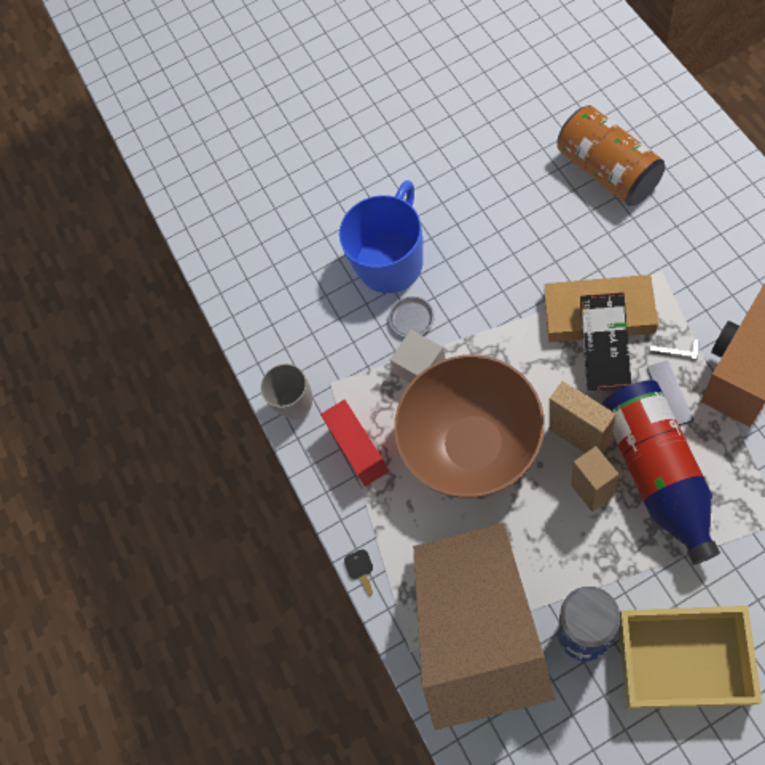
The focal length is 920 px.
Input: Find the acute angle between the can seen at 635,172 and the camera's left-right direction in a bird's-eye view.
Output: 49°
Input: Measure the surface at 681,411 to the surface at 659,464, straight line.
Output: 10.5 cm
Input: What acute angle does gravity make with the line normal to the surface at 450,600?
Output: 52°
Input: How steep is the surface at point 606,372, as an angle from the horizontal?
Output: 22°
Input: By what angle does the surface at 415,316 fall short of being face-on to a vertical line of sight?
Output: 0°
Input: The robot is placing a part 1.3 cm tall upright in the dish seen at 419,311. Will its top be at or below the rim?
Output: no
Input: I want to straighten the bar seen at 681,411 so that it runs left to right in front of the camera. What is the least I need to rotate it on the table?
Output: 75°
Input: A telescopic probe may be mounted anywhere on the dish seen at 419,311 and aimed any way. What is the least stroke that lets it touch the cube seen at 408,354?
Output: 0.7 cm
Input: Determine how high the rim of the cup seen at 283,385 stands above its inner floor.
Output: 5.4 cm
